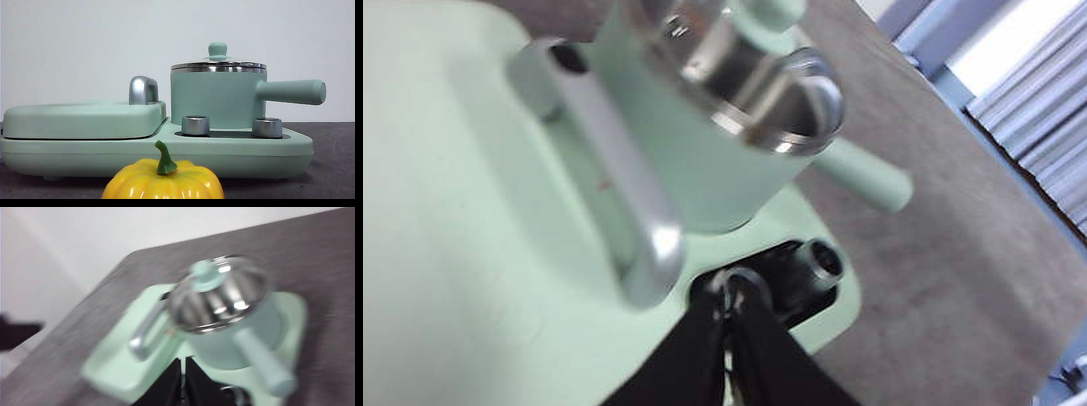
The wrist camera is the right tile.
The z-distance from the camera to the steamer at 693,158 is 0.324m.
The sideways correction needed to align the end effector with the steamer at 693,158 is 0.020m to the left.
